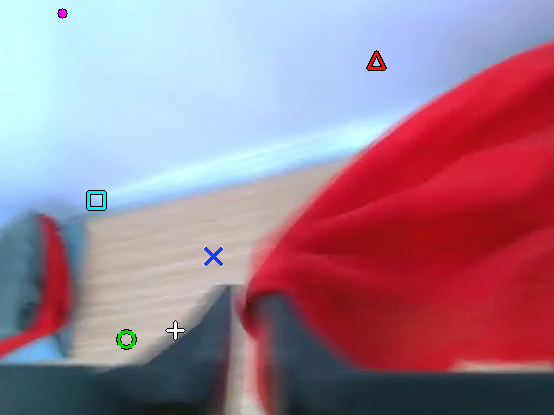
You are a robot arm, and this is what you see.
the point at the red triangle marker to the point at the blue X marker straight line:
13.5 inches.
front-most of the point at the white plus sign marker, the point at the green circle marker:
The point at the white plus sign marker.
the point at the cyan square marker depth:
32.6 inches.
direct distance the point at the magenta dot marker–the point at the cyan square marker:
16.6 inches.
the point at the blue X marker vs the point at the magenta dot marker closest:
The point at the magenta dot marker.
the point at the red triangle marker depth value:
20.9 inches.
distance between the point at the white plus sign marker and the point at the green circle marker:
26.1 inches.
